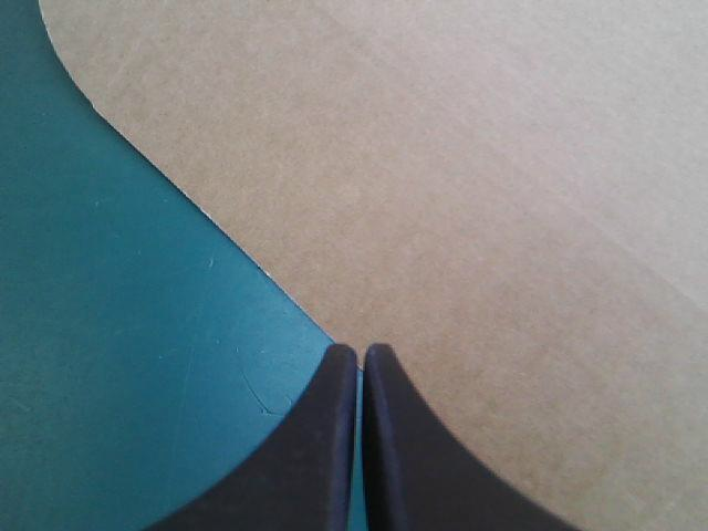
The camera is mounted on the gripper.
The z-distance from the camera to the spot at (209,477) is 21 centimeters.
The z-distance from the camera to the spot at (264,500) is 6 centimeters.
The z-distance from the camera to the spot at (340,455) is 8 centimeters.
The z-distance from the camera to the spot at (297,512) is 6 centimeters.
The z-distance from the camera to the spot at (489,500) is 7 centimeters.
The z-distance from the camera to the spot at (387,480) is 7 centimeters.
